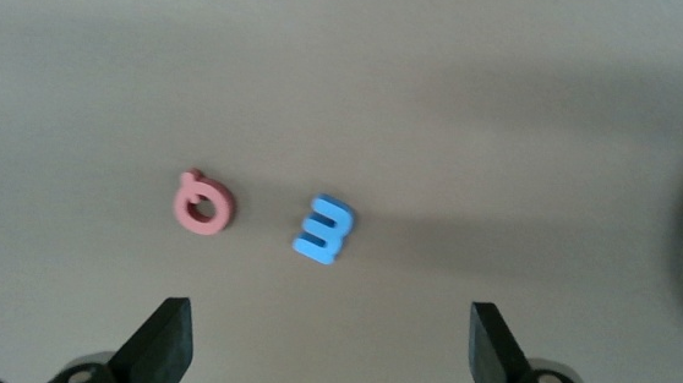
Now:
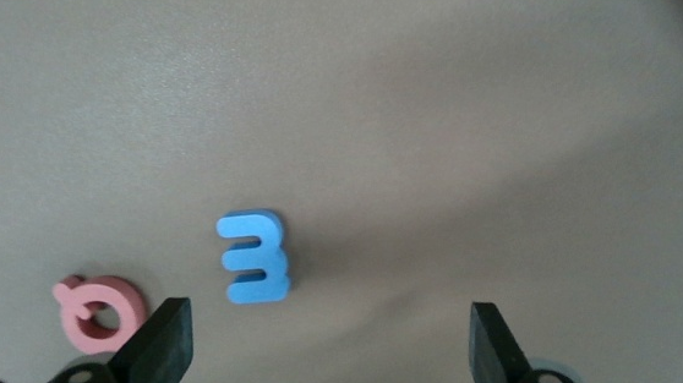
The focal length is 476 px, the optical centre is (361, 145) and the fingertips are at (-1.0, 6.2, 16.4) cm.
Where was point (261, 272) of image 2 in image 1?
[323, 242]
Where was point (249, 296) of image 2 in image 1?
[308, 252]
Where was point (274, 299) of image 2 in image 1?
[322, 262]
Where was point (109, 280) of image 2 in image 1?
[220, 188]
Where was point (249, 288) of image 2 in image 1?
[310, 247]
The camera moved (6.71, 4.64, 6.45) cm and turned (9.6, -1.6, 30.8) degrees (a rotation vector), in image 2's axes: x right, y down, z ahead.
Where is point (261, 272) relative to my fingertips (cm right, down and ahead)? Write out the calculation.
Match in image 1: (323, 242)
Lens distortion: small
Corrected for the turn = (323, 242) rotated by (-9.6, 1.6, -30.8) degrees = (414, 328)
Shift in x = 414 - 261 = 153 px
Pixels from centre = 414 - 361 = 53 px
Depth = (focal length * move right - pixels from centre * move ahead) / shift = (476 * 6.71 - 53 * 6.45) / 153 = (3193.96 - 341.85) / 153 = 2852.11 / 153 = 18.6 cm
Right of the camera = (x - centre x) * depth / focal length = (261 - 361) * 18.6 / 476 = -3.9 cm
Down from the camera = (y - centre y) * depth / focal length = (272 - 145) * 18.6 / 476 = 5.0 cm
From the fingertips = (right, down, depth) - fingertips = (-3.9, 5.0, 18.6) - (-1.0, 6.2, 16.4) = (-2.9, -1.2, 2.2) cm
Between the fingers? no
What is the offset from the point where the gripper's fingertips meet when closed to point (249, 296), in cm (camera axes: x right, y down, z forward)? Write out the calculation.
Match in image 1: (308, 252)
Lens distortion: small
Corrected for the turn = (308, 252) rotated by (-9.6, 1.6, -30.8) degrees = (406, 345)
Shift in x = 406 - 249 = 157 px
Pixels from centre = 406 - 361 = 45 px
Depth = (focal length * move right - pixels from centre * move ahead) / shift = (476 * 6.71 - 45 * 6.45) / 157 = (3193.96 - 290.25) / 157 = 2903.71 / 157 = 18.5 cm
Right of the camera = (x - centre x) * depth / focal length = (249 - 361) * 18.5 / 476 = -4.4 cm
Down from the camera = (y - centre y) * depth / focal length = (296 - 145) * 18.5 / 476 = 5.9 cm
From the fingertips = (right, down, depth) - fingertips = (-4.4, 5.9, 18.5) - (-1.0, 6.2, 16.4) = (-3.4, -0.3, 2.1) cm
Between the fingers? no
